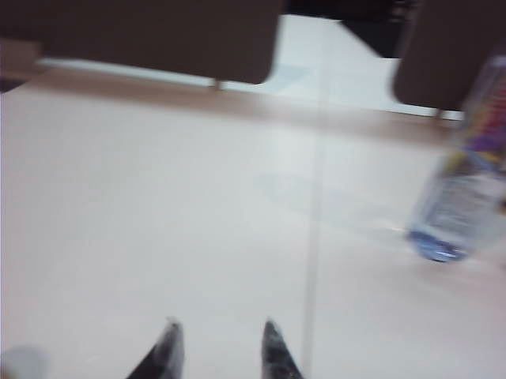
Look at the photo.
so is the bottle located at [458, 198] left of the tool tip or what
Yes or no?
No.
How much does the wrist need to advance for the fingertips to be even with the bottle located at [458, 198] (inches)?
~8.5 inches.
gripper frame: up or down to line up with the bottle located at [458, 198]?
Down.
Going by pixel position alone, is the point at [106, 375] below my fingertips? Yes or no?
Yes.
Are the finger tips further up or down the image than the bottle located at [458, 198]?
Down.
